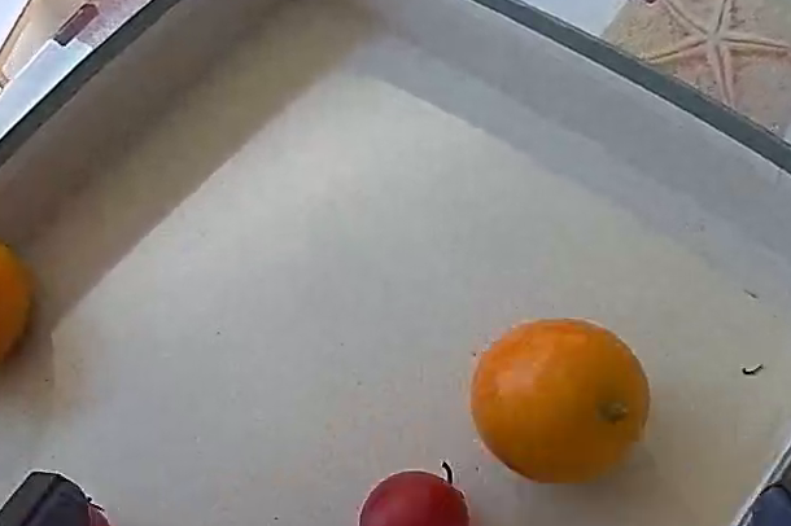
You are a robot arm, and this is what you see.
Accounting for perspective, the smaller of the orange located at [563, 395] and the small red fruit located at [411, 518] is the small red fruit.
To place the orange located at [563, 395] at the small red fruit located at [411, 518], the robot would have to move it horizontally to the left in the image.
Along the image's vertical axis, the small red fruit located at [411, 518] is displaced from the orange located at [563, 395] in this direction: down.
